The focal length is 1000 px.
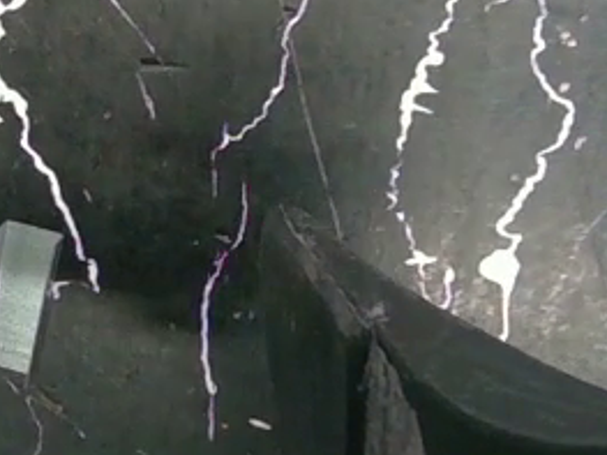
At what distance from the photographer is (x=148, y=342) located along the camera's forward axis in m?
0.209

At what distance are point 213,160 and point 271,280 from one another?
0.201ft

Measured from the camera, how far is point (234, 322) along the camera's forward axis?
8.18 inches

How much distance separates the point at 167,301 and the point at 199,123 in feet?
0.123

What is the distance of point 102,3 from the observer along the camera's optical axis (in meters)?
0.191

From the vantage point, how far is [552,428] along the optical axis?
0.237 ft

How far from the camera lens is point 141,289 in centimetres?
20.6

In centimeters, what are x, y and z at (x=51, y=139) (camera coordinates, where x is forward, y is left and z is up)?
(19.8, 5.1, 1.7)

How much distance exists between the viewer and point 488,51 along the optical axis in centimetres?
19.5

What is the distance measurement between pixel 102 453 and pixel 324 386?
0.388 feet

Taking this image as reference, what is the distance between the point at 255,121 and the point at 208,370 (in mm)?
53

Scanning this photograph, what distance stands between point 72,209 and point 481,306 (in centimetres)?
8.3

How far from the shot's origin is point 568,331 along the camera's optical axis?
209mm

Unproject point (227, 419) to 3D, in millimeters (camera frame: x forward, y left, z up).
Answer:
(213, 17, -39)

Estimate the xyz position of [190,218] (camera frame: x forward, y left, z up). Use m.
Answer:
(0.202, 0.023, 0.002)

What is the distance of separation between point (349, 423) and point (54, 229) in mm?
119

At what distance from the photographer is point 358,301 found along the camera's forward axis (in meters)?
0.107

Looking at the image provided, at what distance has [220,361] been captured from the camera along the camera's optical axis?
21.0cm
